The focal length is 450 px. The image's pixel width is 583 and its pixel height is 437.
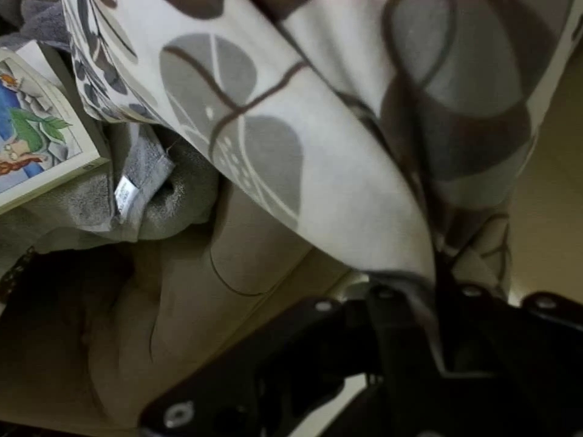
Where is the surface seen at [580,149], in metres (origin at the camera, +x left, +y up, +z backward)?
(-0.254, 0.061, -0.373)

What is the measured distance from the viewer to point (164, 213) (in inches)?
18.90

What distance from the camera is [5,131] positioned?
1.546 ft

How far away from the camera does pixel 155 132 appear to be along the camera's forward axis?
472mm

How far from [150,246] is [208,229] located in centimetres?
14.6

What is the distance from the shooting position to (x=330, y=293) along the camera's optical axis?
1.815 ft

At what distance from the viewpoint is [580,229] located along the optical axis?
364mm

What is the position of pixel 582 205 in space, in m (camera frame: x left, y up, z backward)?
(-0.250, 0.011, -0.366)

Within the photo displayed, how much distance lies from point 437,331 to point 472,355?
0.89 inches

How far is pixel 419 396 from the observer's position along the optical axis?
0.078m

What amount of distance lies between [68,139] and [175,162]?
4.33 inches

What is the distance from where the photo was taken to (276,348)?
0.338ft

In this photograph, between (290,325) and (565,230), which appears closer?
(290,325)

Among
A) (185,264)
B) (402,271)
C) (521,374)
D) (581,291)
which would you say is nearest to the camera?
(521,374)

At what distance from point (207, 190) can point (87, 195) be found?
12.5 centimetres

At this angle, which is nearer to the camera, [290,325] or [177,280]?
[290,325]

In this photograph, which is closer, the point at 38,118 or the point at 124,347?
the point at 38,118

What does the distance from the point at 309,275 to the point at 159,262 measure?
9.02 inches

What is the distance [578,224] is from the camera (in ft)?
1.203

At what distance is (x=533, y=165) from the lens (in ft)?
1.322

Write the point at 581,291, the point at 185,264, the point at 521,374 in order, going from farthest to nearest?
the point at 185,264 → the point at 581,291 → the point at 521,374

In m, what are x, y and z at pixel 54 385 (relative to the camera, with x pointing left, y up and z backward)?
(0.343, -0.243, -0.678)
